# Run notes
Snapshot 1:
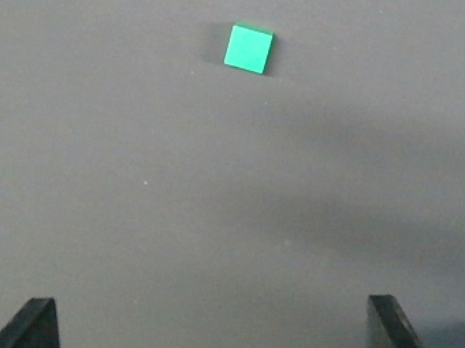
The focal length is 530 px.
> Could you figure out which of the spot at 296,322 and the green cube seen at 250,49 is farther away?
spot at 296,322
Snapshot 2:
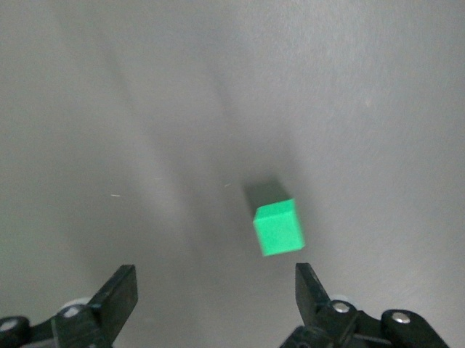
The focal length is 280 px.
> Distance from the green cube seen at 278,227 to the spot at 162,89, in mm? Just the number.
165
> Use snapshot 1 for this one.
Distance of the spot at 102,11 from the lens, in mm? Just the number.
492
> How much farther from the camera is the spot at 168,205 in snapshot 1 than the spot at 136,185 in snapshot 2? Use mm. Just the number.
263
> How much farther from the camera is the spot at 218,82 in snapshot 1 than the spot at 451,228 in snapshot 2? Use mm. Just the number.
260
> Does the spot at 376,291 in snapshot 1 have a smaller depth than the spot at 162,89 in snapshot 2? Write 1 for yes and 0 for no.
0
